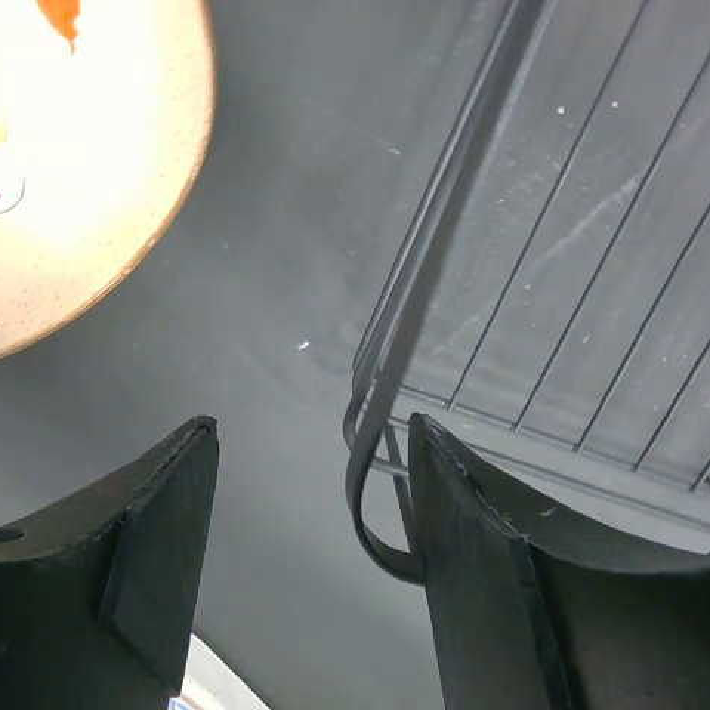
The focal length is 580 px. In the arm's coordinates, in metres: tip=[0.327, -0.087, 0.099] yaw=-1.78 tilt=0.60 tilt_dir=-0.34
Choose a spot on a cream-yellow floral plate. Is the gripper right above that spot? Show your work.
Cream-yellow floral plate: pixel (18, 141)
Spot straight below the gripper: (294, 345)
Offset right in the picture: about -0.090 m
Offset up in the picture: about 0.077 m
Picture right, in the arm's axes = (cos(yaw), sin(yaw)) = (cos(-1.78), sin(-1.78)) = (-0.208, -0.978)
Picture up, in the arm's axes = (-sin(yaw), cos(yaw)) = (0.978, -0.208)
Move = offset right * picture right + offset up * picture up = -0.090 * (-0.208, -0.978) + 0.077 * (0.978, -0.208) = (0.094, 0.072) m
Target = tip + move = (0.327, -0.087) + (0.094, 0.072) = (0.421, -0.015) m
Length of the move = sqrt(0.094^2 + 0.072^2) = 0.118 m
Lined up (within 0.02 m)? 0.118 >= 0.02, so no
